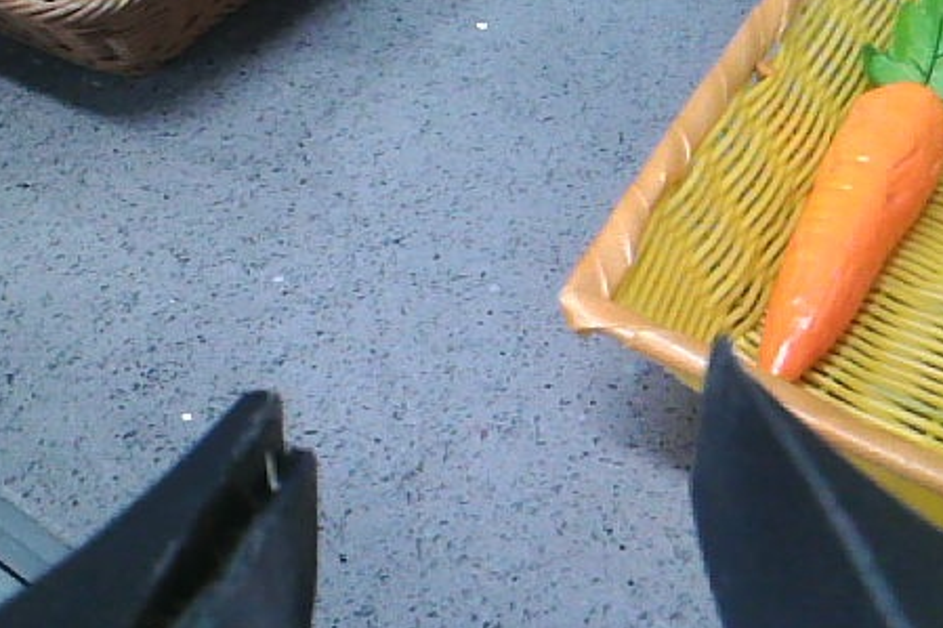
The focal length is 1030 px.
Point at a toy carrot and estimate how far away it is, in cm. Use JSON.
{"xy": [876, 177], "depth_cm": 35.3}
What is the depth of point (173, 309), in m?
0.375
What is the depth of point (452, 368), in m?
0.350
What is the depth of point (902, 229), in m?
0.354
